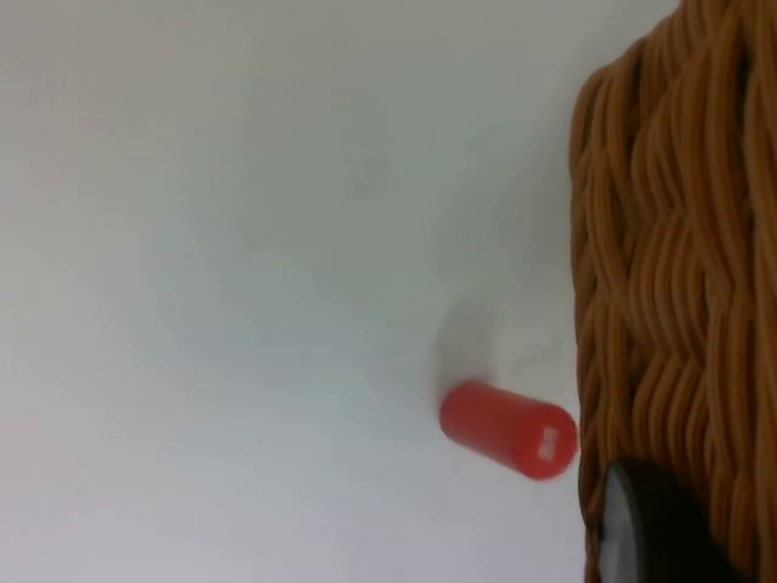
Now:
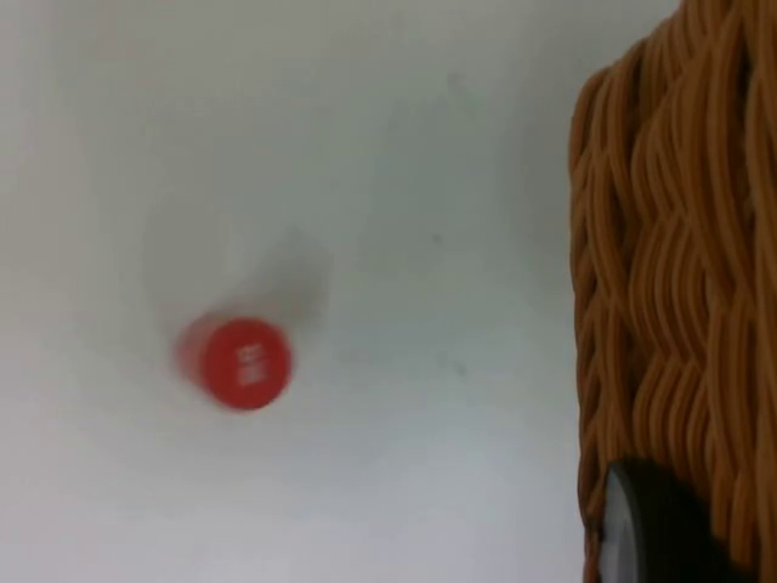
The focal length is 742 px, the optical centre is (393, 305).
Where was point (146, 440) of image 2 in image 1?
[401, 466]
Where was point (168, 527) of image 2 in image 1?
[390, 546]
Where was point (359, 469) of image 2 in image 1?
[539, 558]
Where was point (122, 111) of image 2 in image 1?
[480, 202]
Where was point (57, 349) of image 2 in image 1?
[371, 368]
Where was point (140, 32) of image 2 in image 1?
[513, 147]
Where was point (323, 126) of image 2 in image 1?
hidden
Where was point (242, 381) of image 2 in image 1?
[541, 457]
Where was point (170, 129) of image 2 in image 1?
[506, 228]
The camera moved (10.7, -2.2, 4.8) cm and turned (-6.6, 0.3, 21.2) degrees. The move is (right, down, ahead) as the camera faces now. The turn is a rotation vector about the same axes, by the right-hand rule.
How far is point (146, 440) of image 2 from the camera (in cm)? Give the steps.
In image 1: (401, 466)
Lens distortion: small
Corrected for the turn = (401, 466) rotated by (6.6, -0.3, -21.2) degrees = (438, 367)
Parallax in x = 438 - 146 = 292 px
Pixels from centre = 438 - 393 = 45 px
Depth = (focal length * move right - pixels from centre * move ahead) / parallax = (742 * 10.7 - 45 * 4.8) / 292 = (7939.4 - 216) / 292 = 7723.4 / 292 = 26.4 cm
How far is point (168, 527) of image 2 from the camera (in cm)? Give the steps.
In image 1: (390, 546)
Lens distortion: small
Corrected for the turn = (390, 546) rotated by (6.6, -0.3, -21.2) degrees = (456, 442)
Parallax in x = 456 - 168 = 288 px
Pixels from centre = 456 - 393 = 63 px
Depth = (focal length * move right - pixels from centre * move ahead) / parallax = (742 * 10.7 - 63 * 4.8) / 288 = (7939.4 - 302.4) / 288 = 7637 / 288 = 26.5 cm
